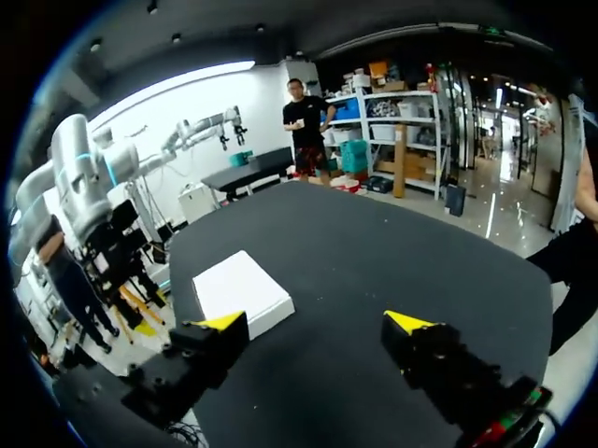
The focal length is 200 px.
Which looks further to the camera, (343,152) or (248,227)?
(343,152)

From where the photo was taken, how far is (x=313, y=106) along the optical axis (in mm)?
1811

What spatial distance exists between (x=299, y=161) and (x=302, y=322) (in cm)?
213.4

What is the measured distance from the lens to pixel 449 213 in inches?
74.30

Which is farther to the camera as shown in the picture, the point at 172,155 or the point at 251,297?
the point at 172,155

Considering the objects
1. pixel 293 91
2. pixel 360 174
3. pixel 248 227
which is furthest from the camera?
pixel 360 174

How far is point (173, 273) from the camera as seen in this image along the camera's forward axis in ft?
1.608

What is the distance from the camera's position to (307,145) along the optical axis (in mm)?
2020

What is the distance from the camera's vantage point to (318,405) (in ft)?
0.605

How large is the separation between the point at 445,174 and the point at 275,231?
2.672 m

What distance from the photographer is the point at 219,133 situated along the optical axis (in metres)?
1.842

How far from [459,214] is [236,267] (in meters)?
2.337

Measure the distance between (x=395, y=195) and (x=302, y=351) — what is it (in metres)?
2.573

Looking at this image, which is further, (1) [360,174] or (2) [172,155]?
(1) [360,174]

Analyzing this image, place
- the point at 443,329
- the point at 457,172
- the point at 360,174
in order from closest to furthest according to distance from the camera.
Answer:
the point at 443,329 → the point at 457,172 → the point at 360,174

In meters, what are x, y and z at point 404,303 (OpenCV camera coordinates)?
(0.158, 0.111, 0.299)

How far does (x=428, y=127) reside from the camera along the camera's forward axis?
196.4 cm

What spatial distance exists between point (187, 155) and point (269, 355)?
11.109 feet

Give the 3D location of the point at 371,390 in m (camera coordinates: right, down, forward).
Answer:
(0.077, 0.197, 0.190)

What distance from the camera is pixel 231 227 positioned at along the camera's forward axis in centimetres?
68.0

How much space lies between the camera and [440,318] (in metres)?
0.253

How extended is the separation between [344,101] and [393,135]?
1.138 metres

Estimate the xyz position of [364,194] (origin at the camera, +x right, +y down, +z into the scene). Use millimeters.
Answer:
(734, -625, 2624)
